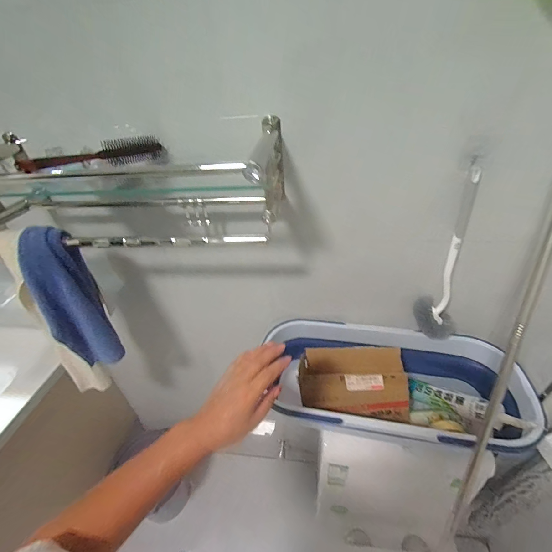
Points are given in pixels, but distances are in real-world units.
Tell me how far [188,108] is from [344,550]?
1159mm

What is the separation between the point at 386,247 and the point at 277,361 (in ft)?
1.554

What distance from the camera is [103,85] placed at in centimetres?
68.1

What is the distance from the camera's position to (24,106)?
530 millimetres

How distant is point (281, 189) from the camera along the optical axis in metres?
0.551

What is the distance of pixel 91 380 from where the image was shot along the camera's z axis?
0.664m

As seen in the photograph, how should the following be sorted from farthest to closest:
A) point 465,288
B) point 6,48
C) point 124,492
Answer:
1. point 465,288
2. point 6,48
3. point 124,492

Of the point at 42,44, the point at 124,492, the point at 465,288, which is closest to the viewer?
the point at 124,492

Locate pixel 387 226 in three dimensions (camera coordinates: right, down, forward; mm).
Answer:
(277, -123, 720)

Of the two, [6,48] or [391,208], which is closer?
[6,48]

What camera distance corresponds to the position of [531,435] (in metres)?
0.497

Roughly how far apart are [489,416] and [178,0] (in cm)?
81.6

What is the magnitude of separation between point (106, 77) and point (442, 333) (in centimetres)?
95.8

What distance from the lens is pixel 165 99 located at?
491 millimetres

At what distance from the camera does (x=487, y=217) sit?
63.5 cm

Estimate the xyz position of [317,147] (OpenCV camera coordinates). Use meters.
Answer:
(0.097, -0.301, 0.677)

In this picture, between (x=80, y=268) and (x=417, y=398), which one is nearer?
(x=80, y=268)

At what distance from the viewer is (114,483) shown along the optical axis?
1.096ft

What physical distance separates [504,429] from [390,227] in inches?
18.91

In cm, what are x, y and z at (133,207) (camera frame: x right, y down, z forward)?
(-27.6, -13.3, 55.9)

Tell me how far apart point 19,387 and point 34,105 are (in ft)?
2.190

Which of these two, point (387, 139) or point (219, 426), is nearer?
point (219, 426)

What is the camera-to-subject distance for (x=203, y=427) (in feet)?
1.207
